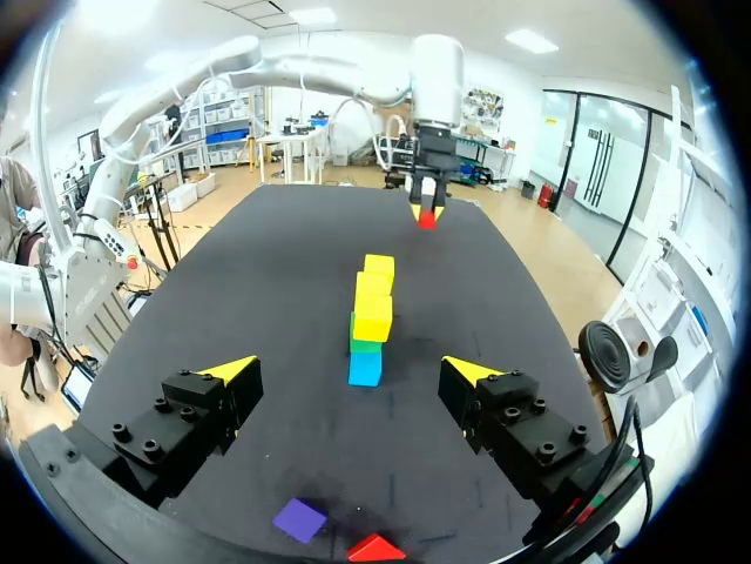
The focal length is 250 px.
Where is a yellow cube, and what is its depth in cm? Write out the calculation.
Position in the image: (373, 310)
Endpoints: (370, 341), (375, 294)
Size in the image = sqrt((375 - 370)**2 + (341 - 294)**2) = 47 px
Physical size ~ 4.1 cm
Depth = focal length * physical size / size in the image = 250 * 4.1 / 47 = 21.8 cm
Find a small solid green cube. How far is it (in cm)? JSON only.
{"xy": [356, 346], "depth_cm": 23.2}
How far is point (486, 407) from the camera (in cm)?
6.1
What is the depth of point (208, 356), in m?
0.241
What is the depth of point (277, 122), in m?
3.589
